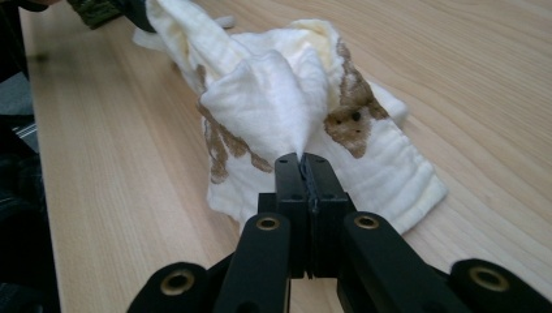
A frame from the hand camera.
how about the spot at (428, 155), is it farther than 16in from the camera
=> no
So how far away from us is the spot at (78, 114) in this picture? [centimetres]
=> Somewhere near 23.8cm.
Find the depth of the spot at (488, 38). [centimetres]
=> Roughly 20.5cm from the viewpoint.
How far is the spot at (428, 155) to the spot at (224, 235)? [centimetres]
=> Straight line: 12.7cm.
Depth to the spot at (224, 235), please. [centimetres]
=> It's roughly 16.0cm from the lens.
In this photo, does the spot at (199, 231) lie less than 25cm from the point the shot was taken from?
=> yes
